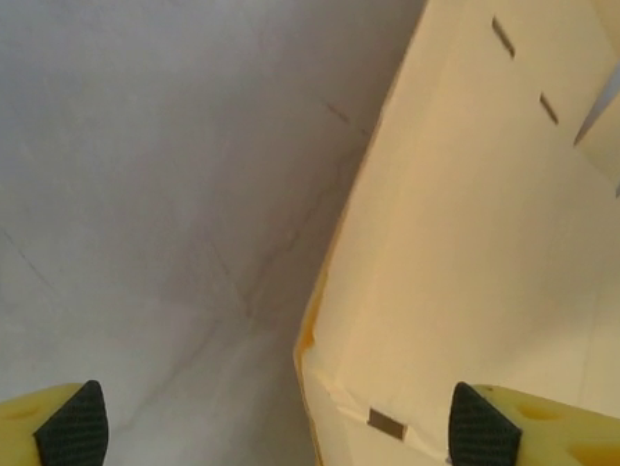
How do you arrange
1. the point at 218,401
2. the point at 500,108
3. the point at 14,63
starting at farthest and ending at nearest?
the point at 500,108
the point at 218,401
the point at 14,63

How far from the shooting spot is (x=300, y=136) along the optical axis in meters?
0.164

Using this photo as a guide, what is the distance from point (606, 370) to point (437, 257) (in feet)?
0.384

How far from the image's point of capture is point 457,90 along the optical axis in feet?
0.652

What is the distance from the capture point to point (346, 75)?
0.175m

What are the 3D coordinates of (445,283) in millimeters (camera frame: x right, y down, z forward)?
(47, 17, 195)

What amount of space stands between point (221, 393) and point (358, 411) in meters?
0.045

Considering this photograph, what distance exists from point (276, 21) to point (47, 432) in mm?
129

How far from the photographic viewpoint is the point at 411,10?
195 millimetres

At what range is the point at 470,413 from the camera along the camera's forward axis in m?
0.088

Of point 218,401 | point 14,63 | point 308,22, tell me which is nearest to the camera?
point 14,63

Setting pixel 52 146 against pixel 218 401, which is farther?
pixel 218 401

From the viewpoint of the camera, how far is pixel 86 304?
0.411 ft

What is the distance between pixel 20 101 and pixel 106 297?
0.049 m

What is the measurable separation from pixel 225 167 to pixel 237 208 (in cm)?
1.2

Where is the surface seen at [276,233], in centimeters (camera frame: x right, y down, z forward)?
(-1.0, 0.0, 15.7)

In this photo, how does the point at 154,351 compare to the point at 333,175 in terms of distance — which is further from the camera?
the point at 333,175

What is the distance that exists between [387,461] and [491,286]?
77 millimetres

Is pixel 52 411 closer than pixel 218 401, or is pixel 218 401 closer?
pixel 52 411

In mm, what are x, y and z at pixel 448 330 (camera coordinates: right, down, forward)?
(48, 34, 195)

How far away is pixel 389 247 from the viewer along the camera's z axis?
177mm

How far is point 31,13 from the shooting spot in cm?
12.0

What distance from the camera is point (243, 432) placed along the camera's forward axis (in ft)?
0.485
